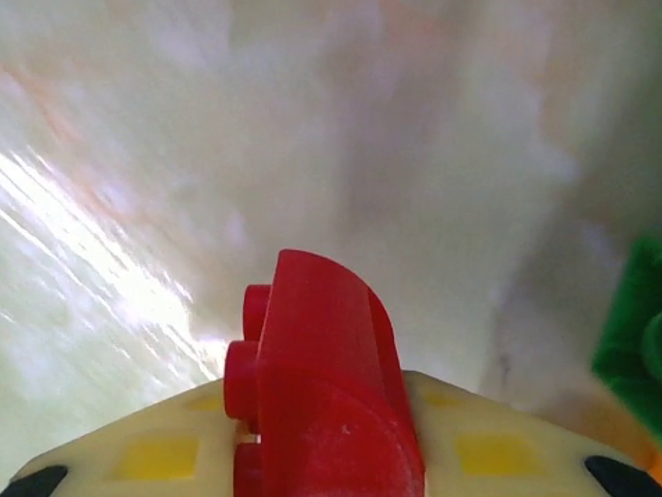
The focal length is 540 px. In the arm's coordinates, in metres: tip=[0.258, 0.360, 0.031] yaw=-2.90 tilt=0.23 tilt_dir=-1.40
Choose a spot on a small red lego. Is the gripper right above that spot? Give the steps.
Small red lego: pixel (319, 410)
Going straight down, the gripper lands at: (324, 401)
Error right in the image ≈ -0.001 m
Error up in the image ≈ 0.017 m
Image right, in the arm's axes = (cos(yaw), sin(yaw)) = (cos(-2.90), sin(-2.90)) = (-0.971, -0.239)
Image up, in the arm's axes = (-sin(yaw), cos(yaw)) = (0.239, -0.971)
Move = error right × image right + error up × image up = -0.001 × (-0.971, -0.239) + 0.017 × (0.239, -0.971) = (0.005, -0.016) m
Target = tip + move = (0.258, 0.360) + (0.005, -0.016) = (0.263, 0.344) m
Length of the move = √(0.005² + (-0.016)²) = 0.017 m
Lined up (within 0.02 m)? 0.017 < 0.02, so yes
